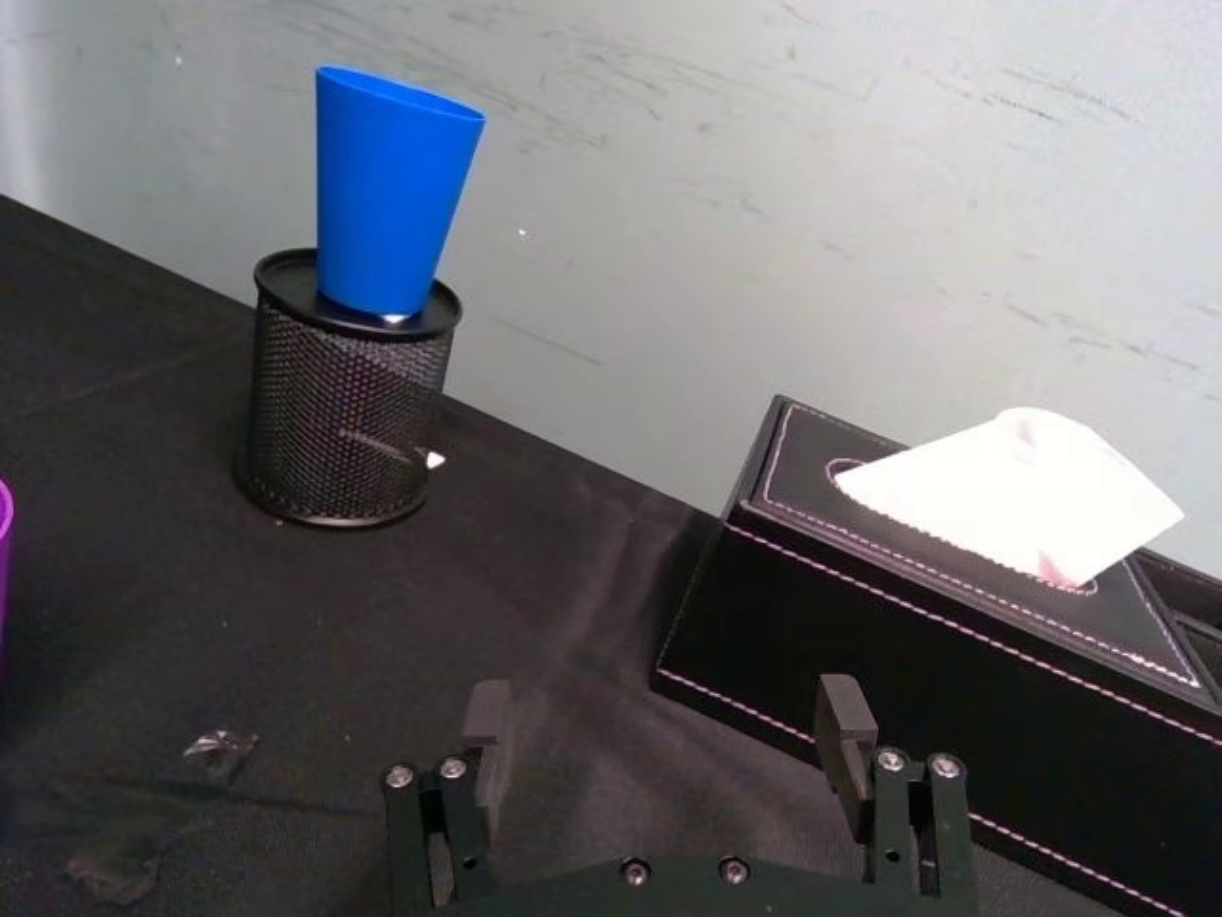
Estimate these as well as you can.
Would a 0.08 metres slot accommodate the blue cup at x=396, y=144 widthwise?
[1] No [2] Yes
2
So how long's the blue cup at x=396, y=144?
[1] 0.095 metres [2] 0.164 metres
1
